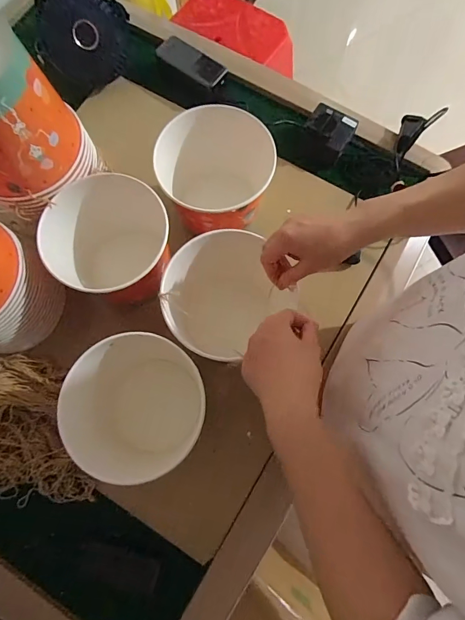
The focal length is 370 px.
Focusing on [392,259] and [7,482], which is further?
[392,259]

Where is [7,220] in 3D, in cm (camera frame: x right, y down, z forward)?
(-33.7, -13.5, 55.1)

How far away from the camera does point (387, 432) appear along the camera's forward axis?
0.286m

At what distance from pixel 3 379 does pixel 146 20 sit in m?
0.696

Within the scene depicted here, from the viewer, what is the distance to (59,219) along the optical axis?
0.473 m

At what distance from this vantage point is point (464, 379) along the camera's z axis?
0.758 ft

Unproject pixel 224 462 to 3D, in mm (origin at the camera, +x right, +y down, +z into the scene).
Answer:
(-12, 223, 539)

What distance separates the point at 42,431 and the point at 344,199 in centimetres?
58.5

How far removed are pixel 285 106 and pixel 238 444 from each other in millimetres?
588

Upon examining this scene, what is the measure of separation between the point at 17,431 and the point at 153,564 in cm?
25.3

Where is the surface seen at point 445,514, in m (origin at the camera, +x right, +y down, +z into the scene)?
(0.118, 0.114, 0.205)

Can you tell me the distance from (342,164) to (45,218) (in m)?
0.470

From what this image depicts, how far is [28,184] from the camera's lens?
0.452 meters

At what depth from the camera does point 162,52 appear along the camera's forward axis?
0.642 m

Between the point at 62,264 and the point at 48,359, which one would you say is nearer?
the point at 62,264

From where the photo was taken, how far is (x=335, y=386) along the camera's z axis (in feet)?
1.515

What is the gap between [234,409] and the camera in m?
0.564

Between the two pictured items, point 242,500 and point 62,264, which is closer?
point 62,264

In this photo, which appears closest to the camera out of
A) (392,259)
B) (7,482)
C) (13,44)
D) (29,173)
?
(13,44)

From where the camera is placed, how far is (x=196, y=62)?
2.112 feet

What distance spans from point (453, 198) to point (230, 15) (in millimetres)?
871

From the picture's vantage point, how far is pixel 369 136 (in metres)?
0.649

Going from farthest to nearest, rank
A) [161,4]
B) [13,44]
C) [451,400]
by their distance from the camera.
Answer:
1. [161,4]
2. [13,44]
3. [451,400]
